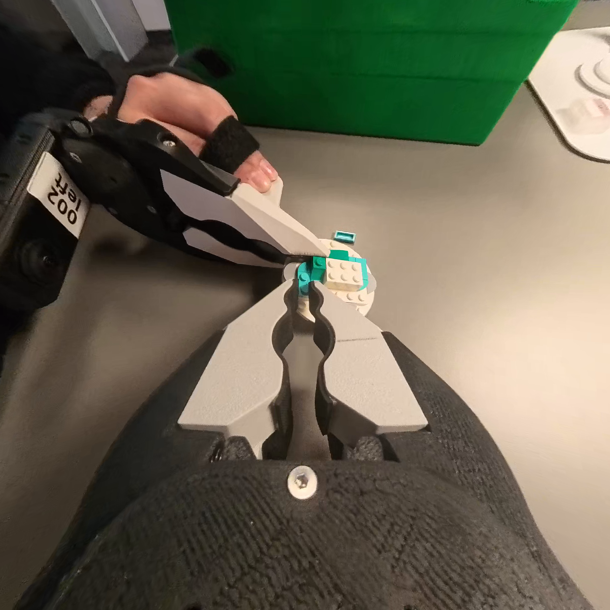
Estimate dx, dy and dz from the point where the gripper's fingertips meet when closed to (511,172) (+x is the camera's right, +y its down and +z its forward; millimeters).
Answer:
(174, -98, 62)

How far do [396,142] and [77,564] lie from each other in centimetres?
31.1

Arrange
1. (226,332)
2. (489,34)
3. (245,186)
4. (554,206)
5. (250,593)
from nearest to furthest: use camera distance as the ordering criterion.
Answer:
1. (250,593)
2. (226,332)
3. (245,186)
4. (489,34)
5. (554,206)

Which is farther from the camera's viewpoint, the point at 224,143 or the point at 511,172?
the point at 511,172

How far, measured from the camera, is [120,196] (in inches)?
6.26

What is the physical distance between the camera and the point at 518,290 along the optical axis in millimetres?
169

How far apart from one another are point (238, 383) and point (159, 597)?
1.68 inches

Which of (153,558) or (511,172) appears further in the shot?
(511,172)

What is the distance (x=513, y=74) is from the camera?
18.1 centimetres

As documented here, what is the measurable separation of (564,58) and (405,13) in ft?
0.820

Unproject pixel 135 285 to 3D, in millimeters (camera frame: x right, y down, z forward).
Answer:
(-131, -15, 198)

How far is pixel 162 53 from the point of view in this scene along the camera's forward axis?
217.3 cm

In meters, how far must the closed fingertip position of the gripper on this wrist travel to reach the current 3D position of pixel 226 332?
0.069

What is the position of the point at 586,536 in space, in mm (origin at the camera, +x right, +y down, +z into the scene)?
(126, 104, 115)

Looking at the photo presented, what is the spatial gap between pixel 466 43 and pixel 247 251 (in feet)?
0.668

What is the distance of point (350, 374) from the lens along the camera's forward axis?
7.8 cm

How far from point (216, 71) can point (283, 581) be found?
315 mm

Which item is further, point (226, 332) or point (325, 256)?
point (325, 256)

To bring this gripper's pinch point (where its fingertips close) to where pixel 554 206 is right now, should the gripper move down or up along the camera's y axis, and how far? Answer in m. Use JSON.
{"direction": "up", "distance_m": 0.062}

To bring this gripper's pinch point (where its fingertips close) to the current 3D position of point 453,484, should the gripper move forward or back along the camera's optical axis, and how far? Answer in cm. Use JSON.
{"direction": "back", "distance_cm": 10.0}

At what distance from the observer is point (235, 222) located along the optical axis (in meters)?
0.147

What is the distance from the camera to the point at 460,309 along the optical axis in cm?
16.7

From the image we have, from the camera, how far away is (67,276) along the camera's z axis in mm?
207

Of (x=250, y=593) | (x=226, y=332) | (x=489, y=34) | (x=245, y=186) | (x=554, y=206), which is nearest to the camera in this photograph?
(x=250, y=593)

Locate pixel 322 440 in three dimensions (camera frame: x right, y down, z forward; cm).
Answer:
(1.0, 7.4, 14.1)

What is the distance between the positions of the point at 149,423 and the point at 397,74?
10.71 inches

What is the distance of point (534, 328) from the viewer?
6.19 inches
